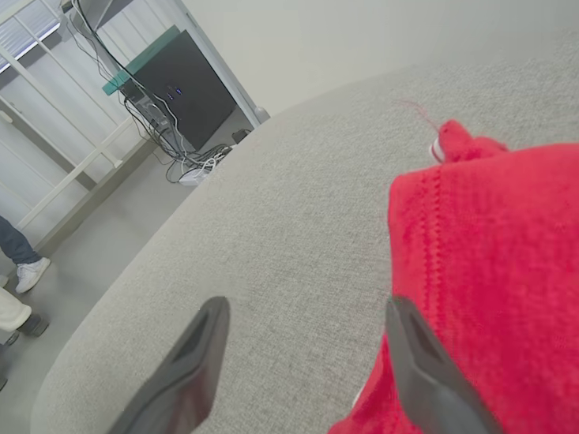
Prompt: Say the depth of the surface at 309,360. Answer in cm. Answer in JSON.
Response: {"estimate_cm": 17.5}

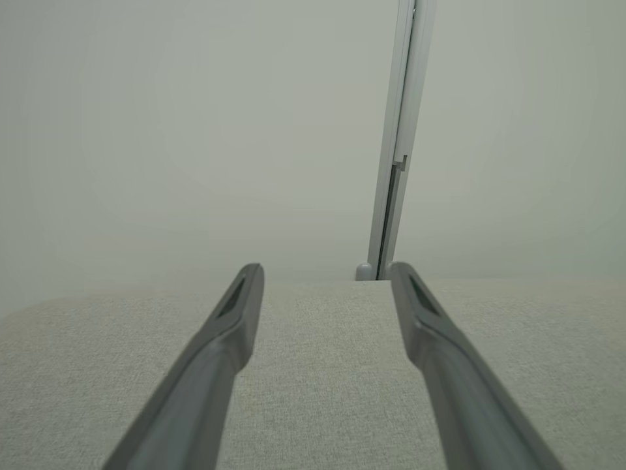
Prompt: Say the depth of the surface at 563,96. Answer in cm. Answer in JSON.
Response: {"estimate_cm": 67.6}

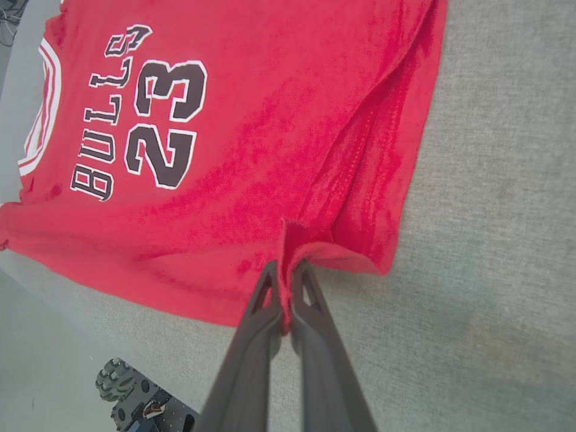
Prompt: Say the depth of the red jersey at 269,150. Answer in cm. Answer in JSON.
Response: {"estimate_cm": 16.9}

